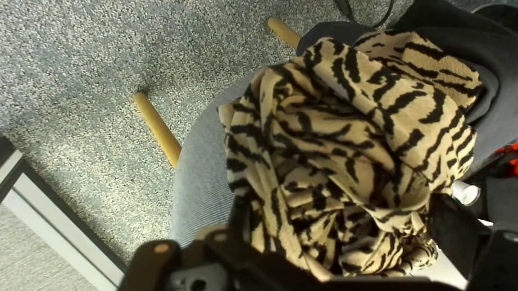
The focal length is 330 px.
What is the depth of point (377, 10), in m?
1.006
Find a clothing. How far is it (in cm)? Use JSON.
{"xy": [350, 138], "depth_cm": 14.7}
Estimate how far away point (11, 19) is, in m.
0.712
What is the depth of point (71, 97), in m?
0.814
